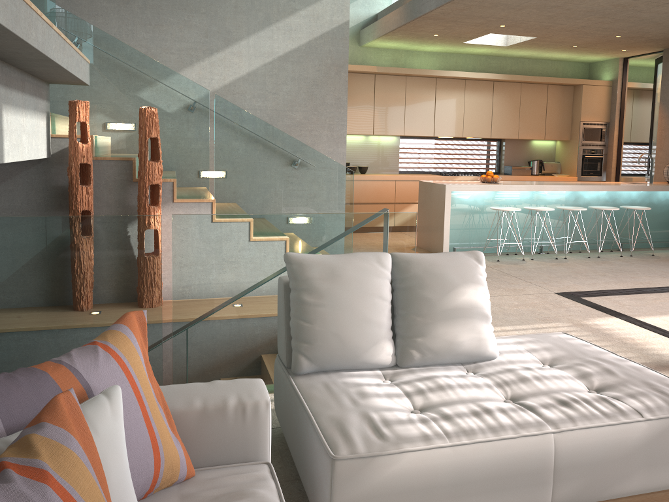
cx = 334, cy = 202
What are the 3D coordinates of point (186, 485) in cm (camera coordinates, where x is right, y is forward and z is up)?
(-40, 158, -77)

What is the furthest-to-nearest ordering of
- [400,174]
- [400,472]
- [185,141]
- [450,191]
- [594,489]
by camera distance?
[400,174] → [450,191] → [185,141] → [594,489] → [400,472]

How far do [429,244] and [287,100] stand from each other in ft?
8.78

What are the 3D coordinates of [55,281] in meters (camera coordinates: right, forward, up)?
(-1.34, 2.77, -0.38)

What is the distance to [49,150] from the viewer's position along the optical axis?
177 inches

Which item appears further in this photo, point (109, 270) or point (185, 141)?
point (185, 141)

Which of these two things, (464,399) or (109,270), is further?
(109,270)

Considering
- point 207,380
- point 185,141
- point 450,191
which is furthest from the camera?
point 450,191

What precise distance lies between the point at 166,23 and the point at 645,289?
18.2 feet

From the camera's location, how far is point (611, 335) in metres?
4.24

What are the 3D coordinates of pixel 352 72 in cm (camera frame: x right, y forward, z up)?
(28, 898, 201)

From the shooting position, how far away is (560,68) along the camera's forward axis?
10396 mm

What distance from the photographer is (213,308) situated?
2991 mm

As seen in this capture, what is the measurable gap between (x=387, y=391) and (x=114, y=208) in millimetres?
3280

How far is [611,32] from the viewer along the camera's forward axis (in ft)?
25.5

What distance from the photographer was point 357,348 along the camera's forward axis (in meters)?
2.41

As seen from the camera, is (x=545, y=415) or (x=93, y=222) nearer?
(x=545, y=415)

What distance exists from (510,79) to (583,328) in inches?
234

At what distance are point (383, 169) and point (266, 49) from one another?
3.86m

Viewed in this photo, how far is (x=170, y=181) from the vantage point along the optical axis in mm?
4827

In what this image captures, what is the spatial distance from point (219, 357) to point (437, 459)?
1508mm

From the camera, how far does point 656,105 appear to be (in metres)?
9.74

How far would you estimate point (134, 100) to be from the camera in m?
4.77
